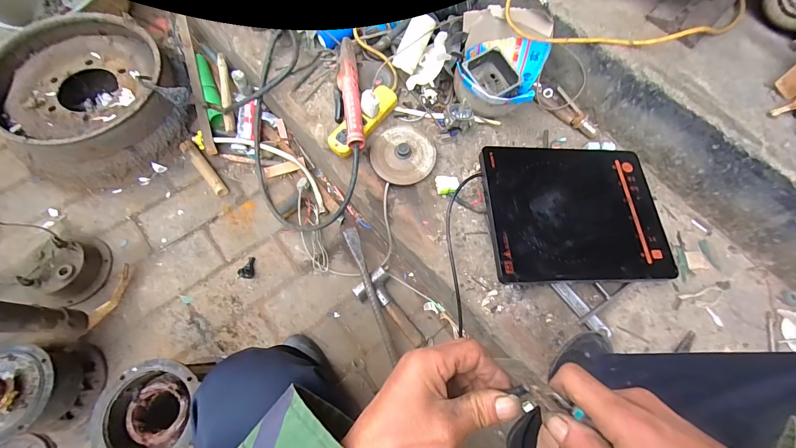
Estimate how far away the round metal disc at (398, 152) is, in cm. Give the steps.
Edge pixels: (369, 155), (437, 155)
Actual size: about 15.1 cm
Size in the image = 437 - 369 = 68 px
Focal length: about 340 px
Distance from the camera = focal length * actual size / size in the image = 340 * 15.1 / 68 = 75.5 cm
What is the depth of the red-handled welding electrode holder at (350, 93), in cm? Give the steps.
Edge pixels: (342, 40), (353, 148)
Actual size: about 24.8 cm
Size in the image = sqrt((353 - 342)^2 + (148 - 40)^2) = 109 px
Distance from the camera = focal length * actual size / size in the image = 340 * 24.8 / 109 = 77.4 cm
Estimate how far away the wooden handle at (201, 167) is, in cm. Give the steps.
Edge pixels: (183, 141), (225, 195)
Actual size: about 17.7 cm
Size in the image = sqrt((225 - 183)^2 + (195 - 141)^2) = 68 px
Distance from the camera = focal length * actual size / size in the image = 340 * 17.7 / 68 = 88.5 cm
